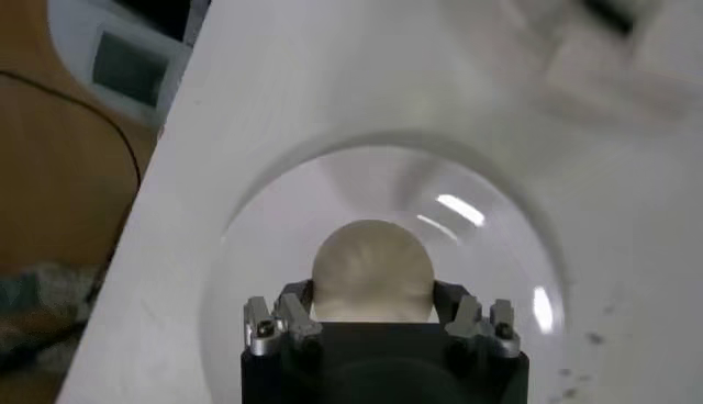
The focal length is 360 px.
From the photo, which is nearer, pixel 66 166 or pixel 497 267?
pixel 497 267

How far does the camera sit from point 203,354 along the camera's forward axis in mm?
326

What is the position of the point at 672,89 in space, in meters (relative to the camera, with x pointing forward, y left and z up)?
(0.321, -0.285, 0.102)

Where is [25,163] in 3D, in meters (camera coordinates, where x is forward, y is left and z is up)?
(1.000, 0.924, 0.114)

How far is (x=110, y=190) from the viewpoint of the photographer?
1007 millimetres

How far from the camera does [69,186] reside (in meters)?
1.006

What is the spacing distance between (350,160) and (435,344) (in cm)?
18.4

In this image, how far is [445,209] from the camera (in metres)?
0.317

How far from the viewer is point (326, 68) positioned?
12.83 inches

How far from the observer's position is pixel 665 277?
329mm

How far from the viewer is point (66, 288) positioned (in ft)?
3.326

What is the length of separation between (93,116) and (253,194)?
0.943 meters

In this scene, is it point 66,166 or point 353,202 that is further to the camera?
point 66,166

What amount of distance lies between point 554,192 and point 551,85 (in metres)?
0.097

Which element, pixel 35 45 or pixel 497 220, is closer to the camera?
pixel 497 220

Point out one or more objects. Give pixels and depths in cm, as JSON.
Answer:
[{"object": "plate", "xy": [254, 275], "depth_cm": 32.5}]

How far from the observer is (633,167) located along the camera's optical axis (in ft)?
1.064

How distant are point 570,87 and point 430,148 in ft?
0.452
